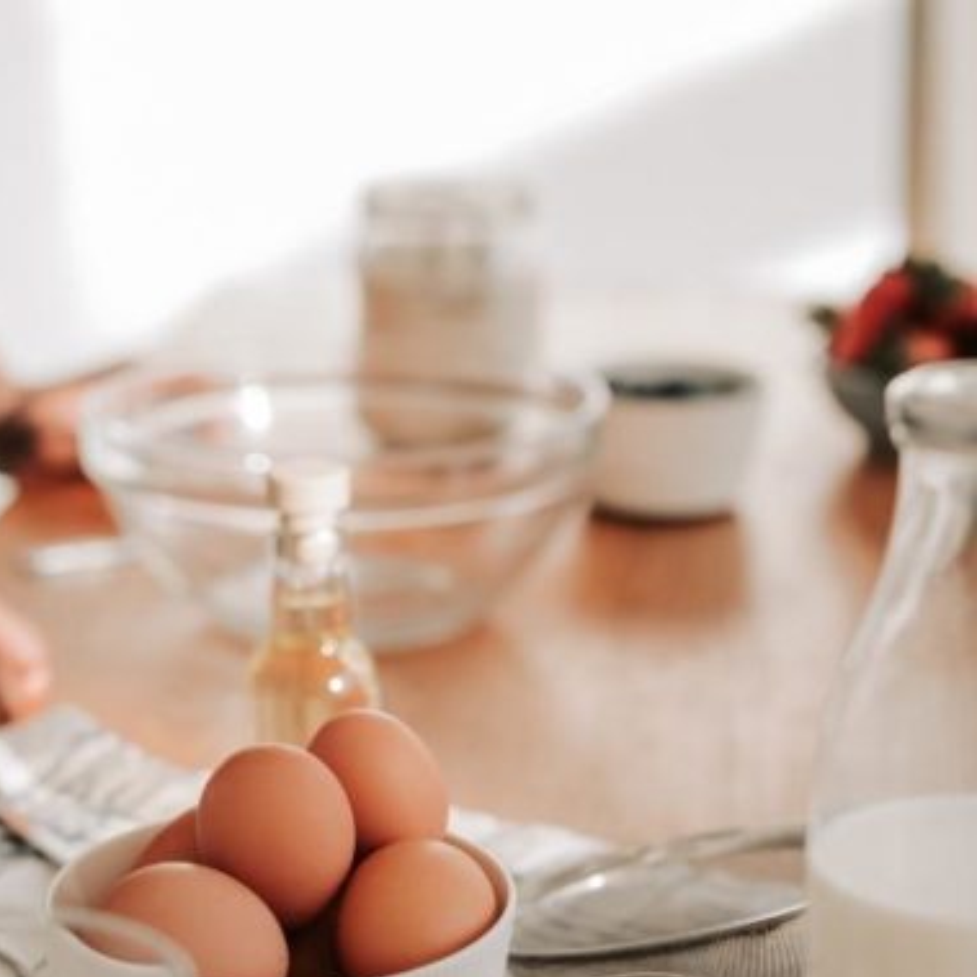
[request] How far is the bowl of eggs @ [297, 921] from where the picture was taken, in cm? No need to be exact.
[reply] 114 cm
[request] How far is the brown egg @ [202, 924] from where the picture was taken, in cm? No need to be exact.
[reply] 110 cm
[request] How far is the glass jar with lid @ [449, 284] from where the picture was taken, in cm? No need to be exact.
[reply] 190 cm
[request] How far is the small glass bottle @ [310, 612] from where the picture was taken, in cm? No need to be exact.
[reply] 137 cm
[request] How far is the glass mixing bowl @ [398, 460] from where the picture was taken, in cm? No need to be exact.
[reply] 168 cm
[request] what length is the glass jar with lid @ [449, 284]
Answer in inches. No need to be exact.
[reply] 6 in
